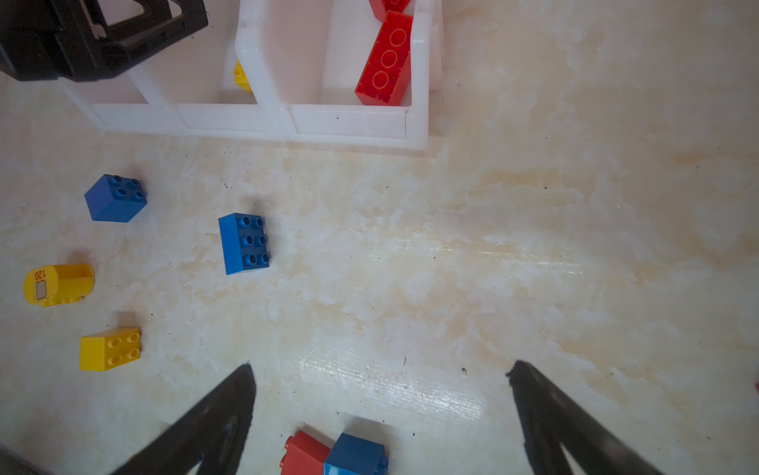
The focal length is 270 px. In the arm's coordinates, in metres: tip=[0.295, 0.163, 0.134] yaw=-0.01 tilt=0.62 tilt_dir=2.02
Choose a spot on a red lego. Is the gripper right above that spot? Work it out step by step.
Red lego: at (386, 76)
Spot straight below the gripper: (425, 308)
Offset right in the image ≈ -0.025 m
Offset up in the image ≈ 0.169 m
Image right, in the arm's axes = (cos(yaw), sin(yaw)) = (cos(-0.01), sin(-0.01)) = (1.000, -0.010)
Image up, in the arm's axes = (-sin(yaw), cos(yaw)) = (0.010, 1.000)
Move = offset right · image right + offset up · image up = -0.025 · (1.000, -0.010) + 0.169 · (0.010, 1.000) = (-0.023, 0.169) m
New position = tip + move = (0.295, 0.163) + (-0.023, 0.169) = (0.272, 0.332) m
Length of the move = √((-0.023)² + 0.169²) = 0.171 m
Lined up (within 0.02 m)? 0.171 ≥ 0.02, so no
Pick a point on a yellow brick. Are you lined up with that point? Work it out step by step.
Yellow brick: at (109, 348)
Spot straight below the gripper: (425, 308)
Offset right in the image ≈ -0.322 m
Offset up in the image ≈ -0.051 m
Image right, in the arm's axes = (cos(yaw), sin(yaw)) = (cos(-0.01), sin(-0.01)) = (1.000, -0.010)
Image up, in the arm's axes = (-sin(yaw), cos(yaw)) = (0.010, 1.000)
Move = offset right · image right + offset up · image up = -0.322 · (1.000, -0.010) + (-0.051) · (0.010, 1.000) = (-0.323, -0.048) m
New position = tip + move = (0.295, 0.163) + (-0.323, -0.048) = (-0.028, 0.115) m
Length of the move = √((-0.323)² + (-0.048)²) = 0.327 m
Lined up (within 0.02 m)? 0.327 ≥ 0.02, so no
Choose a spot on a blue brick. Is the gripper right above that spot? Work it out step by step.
Blue brick: at (357, 456)
Spot straight below the gripper: (425, 308)
Offset right in the image ≈ -0.052 m
Offset up in the image ≈ -0.105 m
Image right, in the arm's axes = (cos(yaw), sin(yaw)) = (cos(-0.01), sin(-0.01)) = (1.000, -0.010)
Image up, in the arm's axes = (-sin(yaw), cos(yaw)) = (0.010, 1.000)
Move = offset right · image right + offset up · image up = -0.052 · (1.000, -0.010) + (-0.105) · (0.010, 1.000) = (-0.053, -0.104) m
New position = tip + move = (0.295, 0.163) + (-0.053, -0.104) = (0.242, 0.059) m
Length of the move = √((-0.053)² + (-0.104)²) = 0.117 m
Lined up (within 0.02 m)? 0.117 ≥ 0.02, so no
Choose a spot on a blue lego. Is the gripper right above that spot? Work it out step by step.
Blue lego: at (114, 196)
Spot straight below the gripper: (425, 308)
Offset right in the image ≈ -0.321 m
Offset up in the image ≈ 0.096 m
Image right, in the arm's axes = (cos(yaw), sin(yaw)) = (cos(-0.01), sin(-0.01)) = (1.000, -0.010)
Image up, in the arm's axes = (-sin(yaw), cos(yaw)) = (0.010, 1.000)
Move = offset right · image right + offset up · image up = -0.321 · (1.000, -0.010) + 0.096 · (0.010, 1.000) = (-0.320, 0.099) m
New position = tip + move = (0.295, 0.163) + (-0.320, 0.099) = (-0.025, 0.262) m
Length of the move = √((-0.320)² + 0.099²) = 0.335 m
Lined up (within 0.02 m)? 0.335 ≥ 0.02, so no
